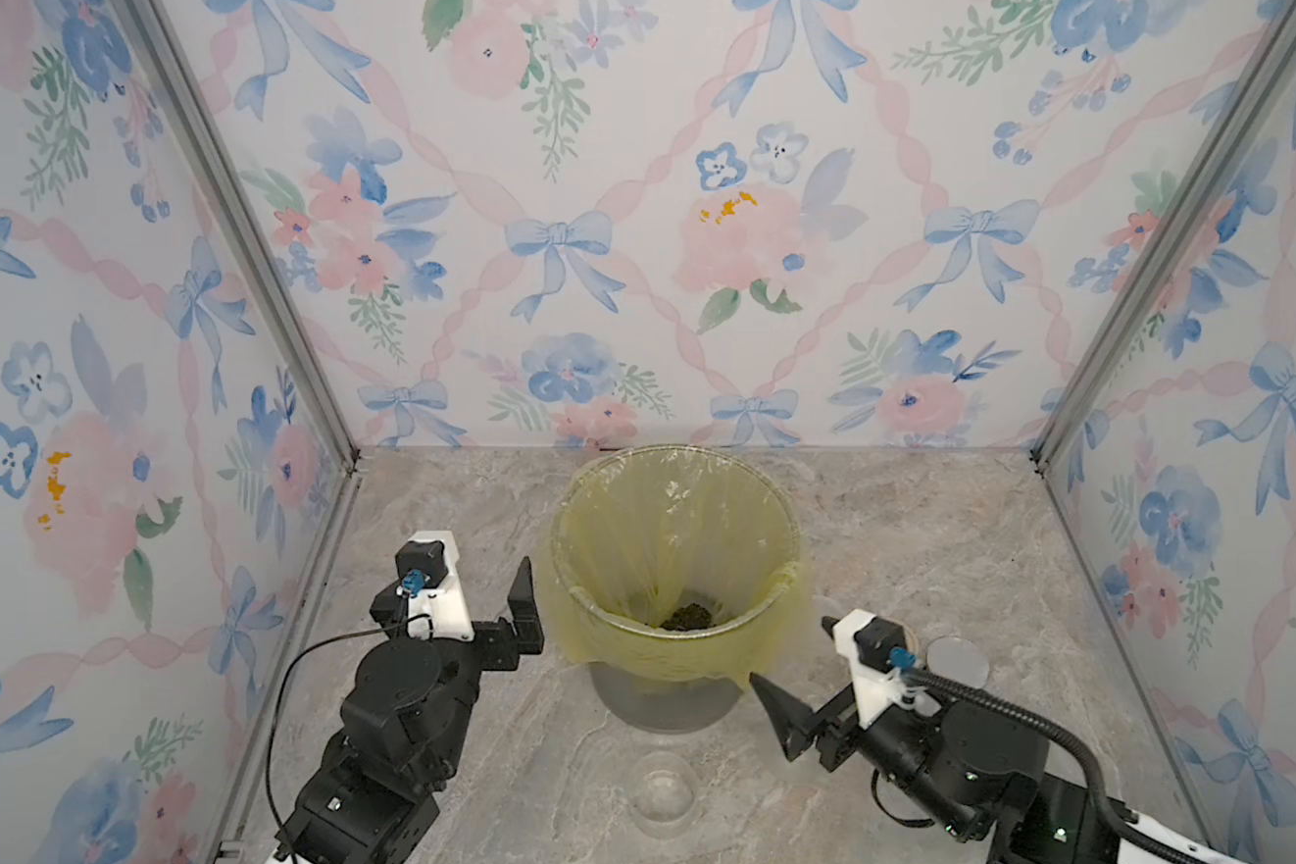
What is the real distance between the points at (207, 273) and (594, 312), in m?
0.493
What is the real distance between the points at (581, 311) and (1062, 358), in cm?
73.6
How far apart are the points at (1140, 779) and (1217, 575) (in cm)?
26.8
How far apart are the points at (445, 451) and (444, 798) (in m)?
0.591
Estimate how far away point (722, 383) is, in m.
1.174
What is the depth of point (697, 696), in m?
0.953
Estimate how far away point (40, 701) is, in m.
0.635
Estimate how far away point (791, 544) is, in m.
0.769
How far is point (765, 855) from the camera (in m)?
0.836
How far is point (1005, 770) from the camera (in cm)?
49.3
